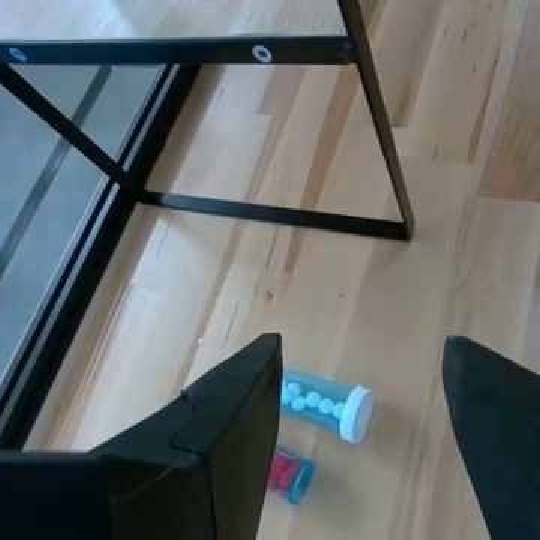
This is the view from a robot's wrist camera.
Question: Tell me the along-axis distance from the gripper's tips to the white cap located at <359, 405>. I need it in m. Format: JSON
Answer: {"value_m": 0.095}

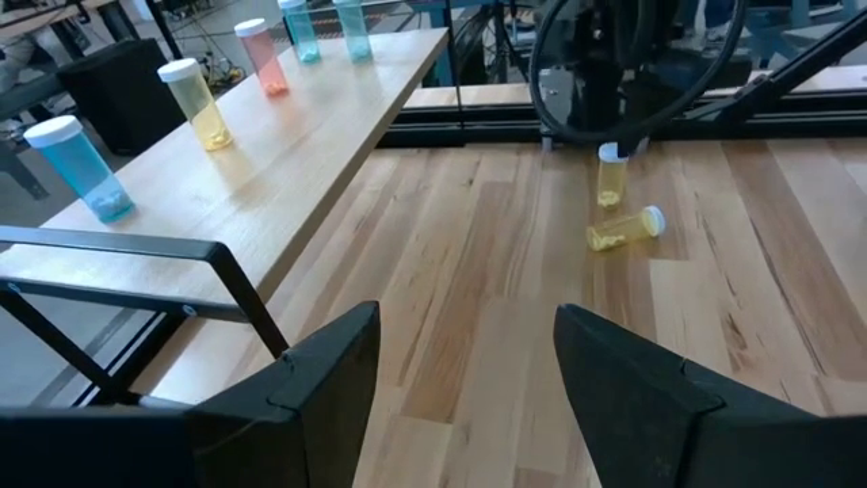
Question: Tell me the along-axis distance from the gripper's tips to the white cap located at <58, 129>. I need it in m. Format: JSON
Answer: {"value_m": 0.150}

